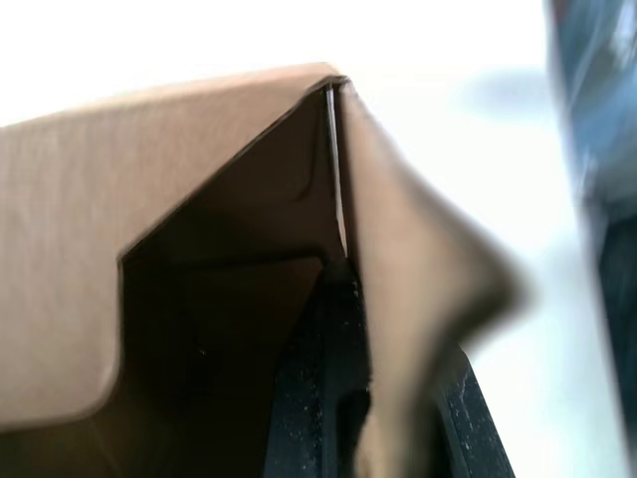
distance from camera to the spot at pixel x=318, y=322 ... 7.0 cm.
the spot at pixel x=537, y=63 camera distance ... 38.4 cm.
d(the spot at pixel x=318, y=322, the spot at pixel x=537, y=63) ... 42.5 cm.
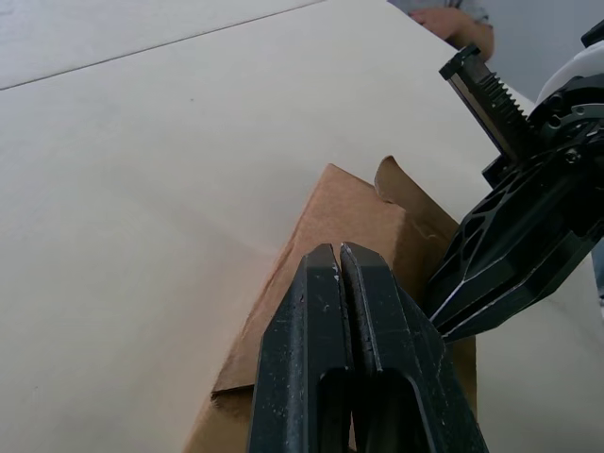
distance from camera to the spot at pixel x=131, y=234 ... 15.9 cm.
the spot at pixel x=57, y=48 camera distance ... 20.9 cm.
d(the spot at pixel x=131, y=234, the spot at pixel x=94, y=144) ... 5.7 cm.
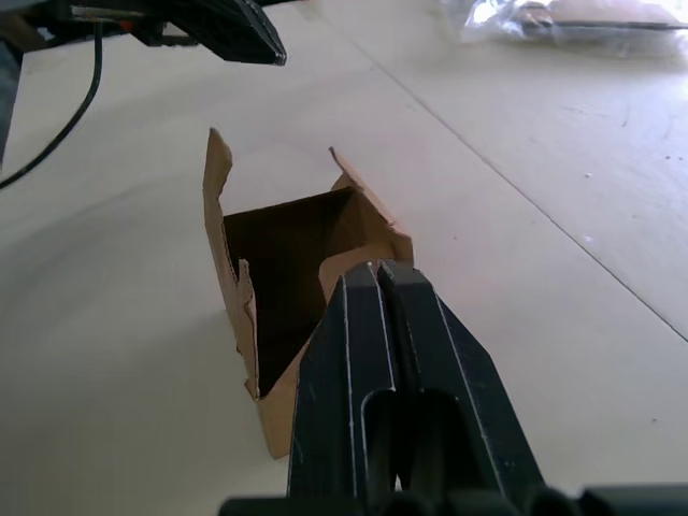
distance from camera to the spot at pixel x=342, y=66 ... 46.0 cm.
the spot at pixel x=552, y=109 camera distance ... 35.5 cm.
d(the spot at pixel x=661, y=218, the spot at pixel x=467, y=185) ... 12.2 cm.
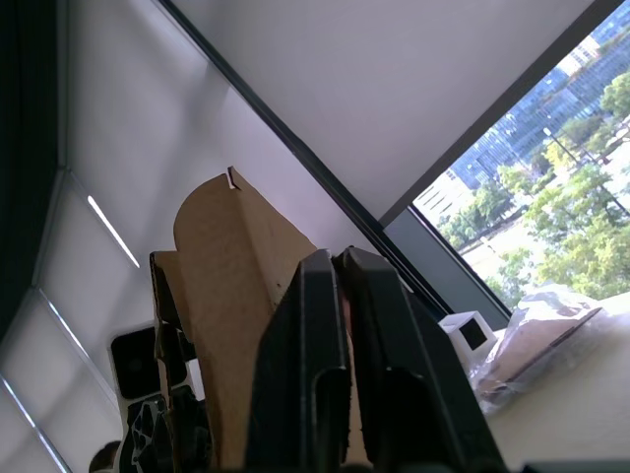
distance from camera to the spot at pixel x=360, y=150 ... 98.3 cm.
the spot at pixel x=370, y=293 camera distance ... 7.3 cm.
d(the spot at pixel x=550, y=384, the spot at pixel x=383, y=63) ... 70.6 cm.
